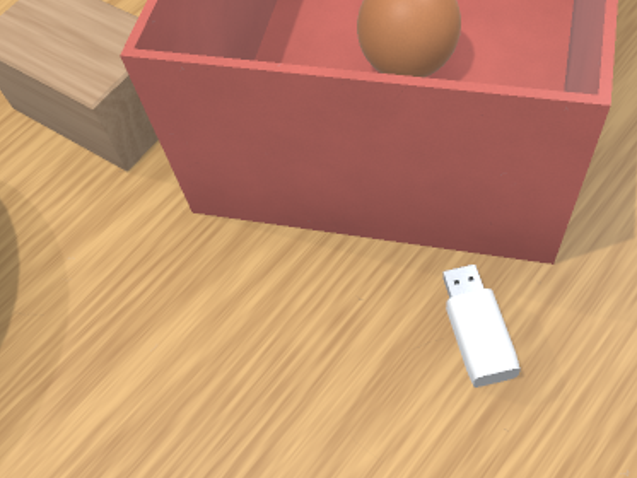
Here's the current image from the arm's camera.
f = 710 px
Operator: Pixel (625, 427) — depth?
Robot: 22.4 centimeters.
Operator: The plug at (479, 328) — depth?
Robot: 23.8 centimeters.
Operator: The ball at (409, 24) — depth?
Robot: 28.0 centimeters.
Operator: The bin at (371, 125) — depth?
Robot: 22.1 centimeters.
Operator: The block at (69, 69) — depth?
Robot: 28.6 centimeters.
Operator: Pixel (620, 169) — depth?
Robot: 28.0 centimeters.
